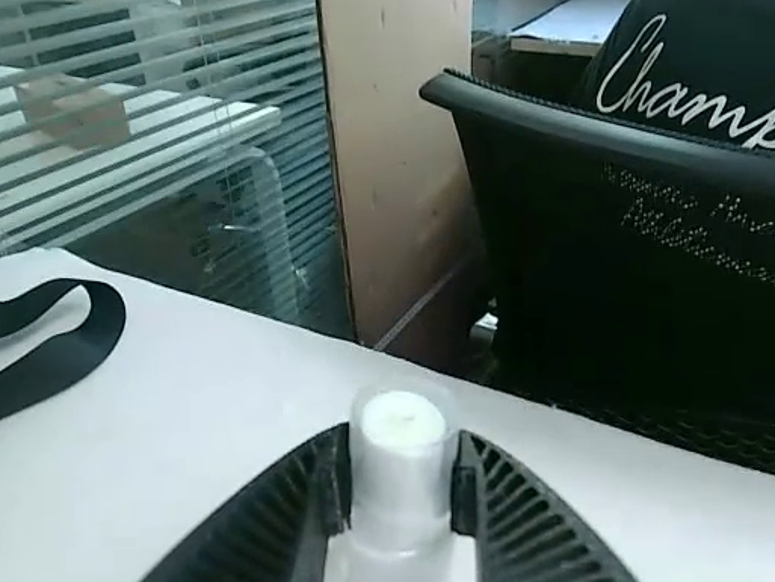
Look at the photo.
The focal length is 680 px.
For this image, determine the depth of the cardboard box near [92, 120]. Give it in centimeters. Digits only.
86.1

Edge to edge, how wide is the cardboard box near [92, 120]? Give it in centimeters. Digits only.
6.3

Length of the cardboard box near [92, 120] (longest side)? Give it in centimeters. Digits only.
15.0

